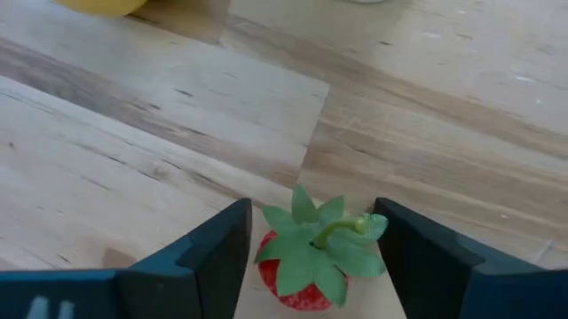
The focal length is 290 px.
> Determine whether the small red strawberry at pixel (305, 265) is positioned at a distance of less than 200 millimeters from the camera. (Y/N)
Y
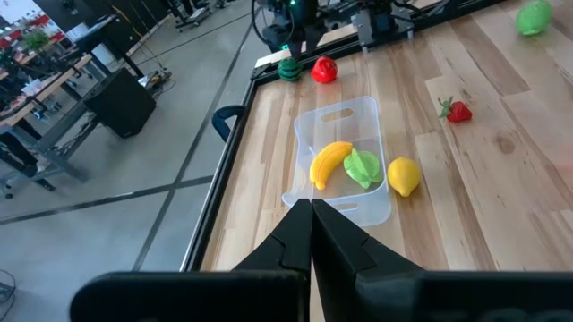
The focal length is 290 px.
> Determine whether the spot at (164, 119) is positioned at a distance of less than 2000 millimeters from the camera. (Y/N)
N
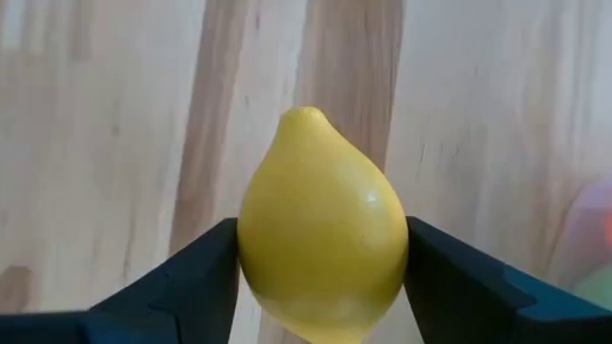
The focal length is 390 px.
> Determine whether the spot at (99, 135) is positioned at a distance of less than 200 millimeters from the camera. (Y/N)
Y
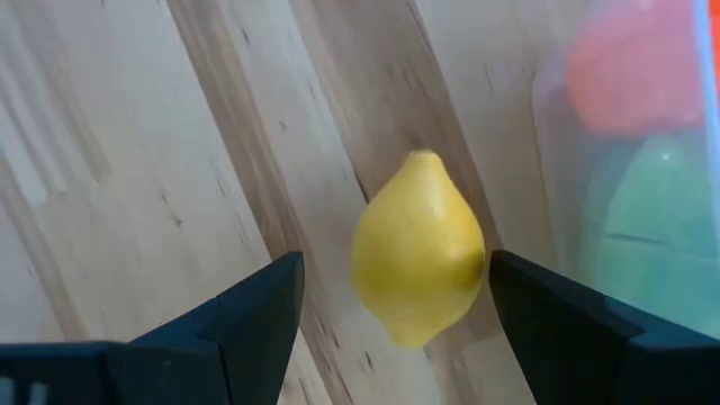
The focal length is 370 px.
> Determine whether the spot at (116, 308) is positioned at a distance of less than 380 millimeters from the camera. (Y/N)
Y
